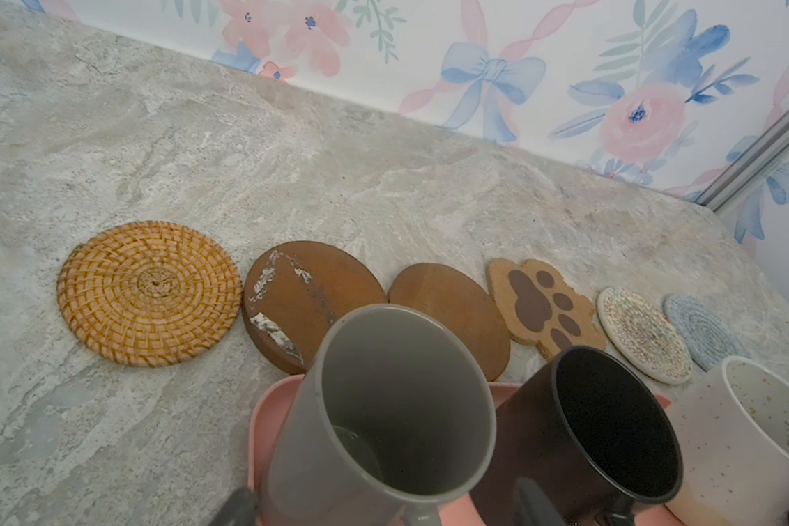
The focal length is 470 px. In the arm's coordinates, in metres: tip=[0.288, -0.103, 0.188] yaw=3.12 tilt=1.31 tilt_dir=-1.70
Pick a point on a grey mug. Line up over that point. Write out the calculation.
Grey mug: at (385, 444)
Spot straight below the gripper: below the image
Gap right in the image ≈ 0.067 m
Gap up in the image ≈ 0.090 m
Image right, in the arm's axes = (cos(yaw), sin(yaw)) = (cos(3.12), sin(3.12)) = (-1.000, 0.022)
Image up, in the arm's axes = (-sin(yaw), cos(yaw)) = (-0.022, -1.000)
Move = gap right · image right + gap up · image up = 0.067 · (-1.000, 0.022) + 0.090 · (-0.022, -1.000) = (-0.069, -0.089) m
New position = tip + move = (0.288, -0.103) + (-0.069, -0.089) = (0.219, -0.192) m
Distance to move = √((-0.069)² + (-0.089)²) = 0.113 m
Already lined up (within 0.02 m)? 0.113 ≥ 0.02, so no
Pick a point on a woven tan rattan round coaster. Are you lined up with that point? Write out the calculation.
Woven tan rattan round coaster: at (148, 281)
Spot straight below the gripper: below the image
Gap right in the image ≈ -0.090 m
Gap up in the image ≈ 0.173 m
Image right, in the arm's axes = (cos(yaw), sin(yaw)) = (cos(3.12), sin(3.12)) = (-1.000, 0.022)
Image up, in the arm's axes = (-sin(yaw), cos(yaw)) = (-0.022, -1.000)
Move = gap right · image right + gap up · image up = -0.090 · (-1.000, 0.022) + 0.173 · (-0.022, -1.000) = (0.086, -0.175) m
New position = tip + move = (0.288, -0.103) + (0.086, -0.175) = (0.374, -0.278) m
Distance to move = √(0.086² + (-0.175)²) = 0.195 m
Lined up (within 0.02 m)? 0.195 ≥ 0.02, so no
